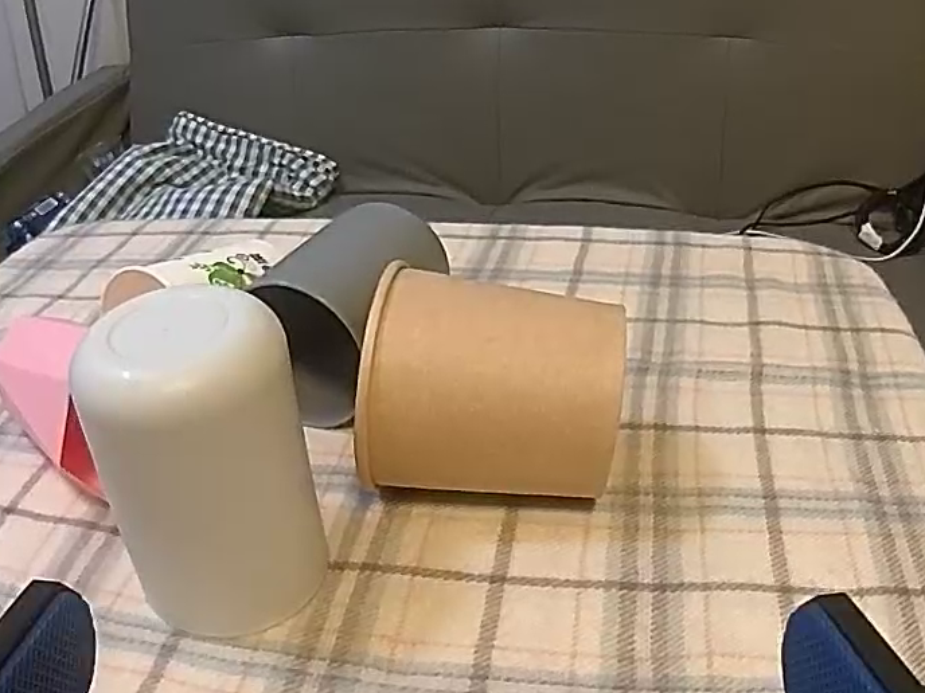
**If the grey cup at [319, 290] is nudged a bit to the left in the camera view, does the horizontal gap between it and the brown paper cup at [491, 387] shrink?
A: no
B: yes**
A

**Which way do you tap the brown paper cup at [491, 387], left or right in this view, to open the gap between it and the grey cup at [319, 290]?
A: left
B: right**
B

